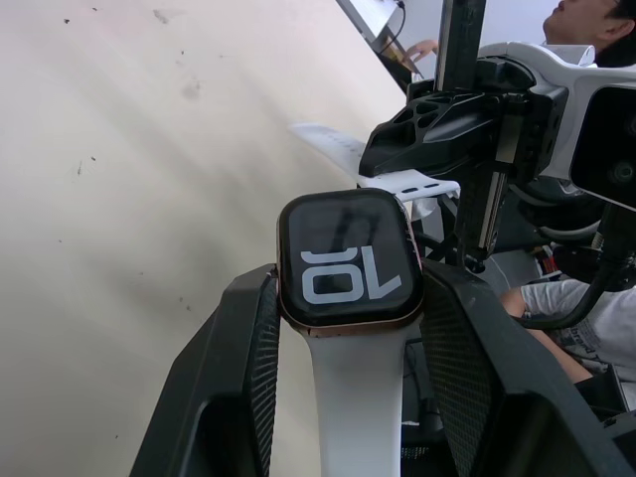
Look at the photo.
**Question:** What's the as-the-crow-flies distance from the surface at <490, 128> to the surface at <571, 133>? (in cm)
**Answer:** 3.7 cm

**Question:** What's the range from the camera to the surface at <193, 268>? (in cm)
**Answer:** 17.1 cm

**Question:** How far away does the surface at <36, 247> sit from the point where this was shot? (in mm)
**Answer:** 129 mm

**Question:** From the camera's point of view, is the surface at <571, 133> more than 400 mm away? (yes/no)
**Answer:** no

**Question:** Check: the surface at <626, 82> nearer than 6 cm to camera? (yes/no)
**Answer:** no

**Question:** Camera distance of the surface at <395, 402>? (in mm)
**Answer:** 94 mm

